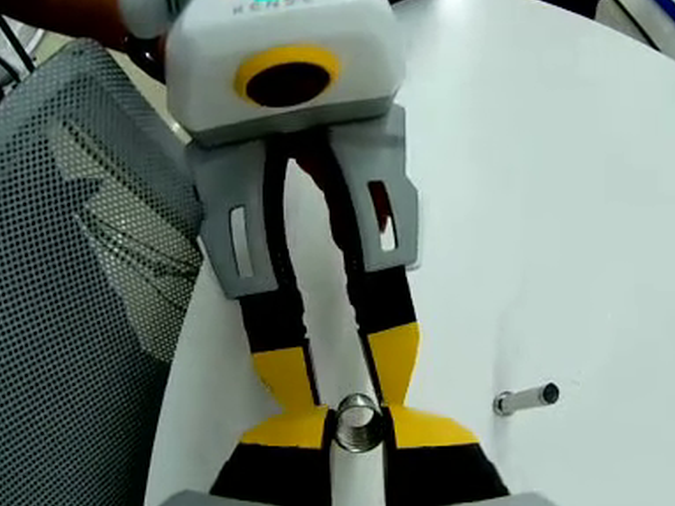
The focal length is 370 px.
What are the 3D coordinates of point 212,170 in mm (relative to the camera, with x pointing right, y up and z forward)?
(-47, 30, 131)

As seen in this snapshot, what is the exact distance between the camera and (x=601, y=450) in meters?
0.18

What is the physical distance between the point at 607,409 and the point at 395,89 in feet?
0.84

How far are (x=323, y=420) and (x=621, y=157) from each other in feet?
1.31

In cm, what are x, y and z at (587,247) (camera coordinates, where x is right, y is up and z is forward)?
(20.5, 0.2, 25.7)

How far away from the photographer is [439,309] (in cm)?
23.7

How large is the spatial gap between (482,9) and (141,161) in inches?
19.90

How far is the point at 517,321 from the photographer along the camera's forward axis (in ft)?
0.76

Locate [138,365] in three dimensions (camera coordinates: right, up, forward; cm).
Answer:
(-13.9, -8.0, 22.5)

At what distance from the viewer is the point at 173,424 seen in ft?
0.66

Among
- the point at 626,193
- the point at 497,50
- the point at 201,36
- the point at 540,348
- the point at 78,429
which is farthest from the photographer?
the point at 497,50

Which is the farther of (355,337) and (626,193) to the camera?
(626,193)

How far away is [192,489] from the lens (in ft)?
0.60

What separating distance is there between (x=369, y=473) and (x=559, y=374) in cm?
14.2

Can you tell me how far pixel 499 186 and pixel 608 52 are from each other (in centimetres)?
42.7

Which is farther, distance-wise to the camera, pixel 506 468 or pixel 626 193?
pixel 626 193

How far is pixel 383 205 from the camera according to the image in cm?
13.8

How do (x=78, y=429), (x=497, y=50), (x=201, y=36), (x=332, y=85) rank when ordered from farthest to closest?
(x=497, y=50) > (x=78, y=429) > (x=332, y=85) > (x=201, y=36)

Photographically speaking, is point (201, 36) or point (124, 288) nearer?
point (201, 36)

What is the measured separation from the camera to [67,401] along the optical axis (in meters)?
0.17

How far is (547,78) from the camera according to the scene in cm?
36.0

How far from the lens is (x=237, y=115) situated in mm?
107

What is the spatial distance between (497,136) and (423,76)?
10.3 centimetres
